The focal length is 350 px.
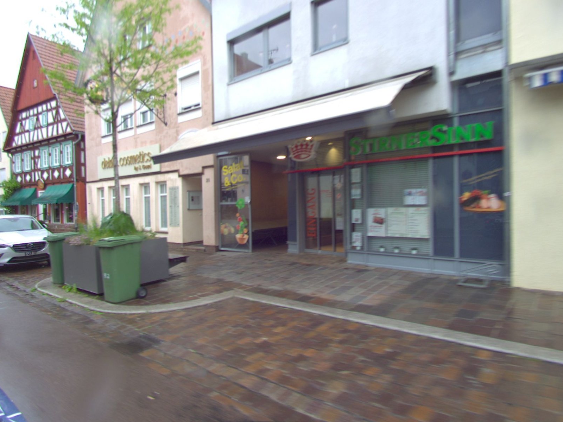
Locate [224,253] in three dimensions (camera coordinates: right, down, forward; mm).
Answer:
(-1765, 1273, 10714)

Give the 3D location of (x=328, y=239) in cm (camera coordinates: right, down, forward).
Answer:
(125, 74, 944)

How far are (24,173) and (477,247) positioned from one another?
27.2 m

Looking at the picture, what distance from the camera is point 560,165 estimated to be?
549 centimetres

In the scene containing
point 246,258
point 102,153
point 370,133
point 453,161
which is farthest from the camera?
point 102,153

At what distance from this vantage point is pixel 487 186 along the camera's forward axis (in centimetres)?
635

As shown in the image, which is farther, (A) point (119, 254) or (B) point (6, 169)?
(B) point (6, 169)

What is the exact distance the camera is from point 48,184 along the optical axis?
21638 millimetres

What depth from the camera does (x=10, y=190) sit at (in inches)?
924

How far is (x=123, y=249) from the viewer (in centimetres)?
557

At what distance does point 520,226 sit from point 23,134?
1114 inches

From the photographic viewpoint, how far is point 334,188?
942cm

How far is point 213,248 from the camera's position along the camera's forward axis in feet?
36.7

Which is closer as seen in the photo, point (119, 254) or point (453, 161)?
point (119, 254)

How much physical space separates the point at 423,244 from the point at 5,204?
2684cm

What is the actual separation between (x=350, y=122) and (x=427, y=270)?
139 inches

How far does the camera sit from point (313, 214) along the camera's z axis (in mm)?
9883

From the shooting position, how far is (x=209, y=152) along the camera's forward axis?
7.17 metres

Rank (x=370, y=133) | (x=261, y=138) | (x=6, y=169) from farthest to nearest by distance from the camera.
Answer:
(x=6, y=169)
(x=370, y=133)
(x=261, y=138)

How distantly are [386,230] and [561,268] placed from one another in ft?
9.56

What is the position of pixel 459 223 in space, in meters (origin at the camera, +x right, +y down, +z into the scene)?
(3.28, 0.23, 6.67)

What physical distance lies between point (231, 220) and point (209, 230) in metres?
0.85

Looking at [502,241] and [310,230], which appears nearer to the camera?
[502,241]
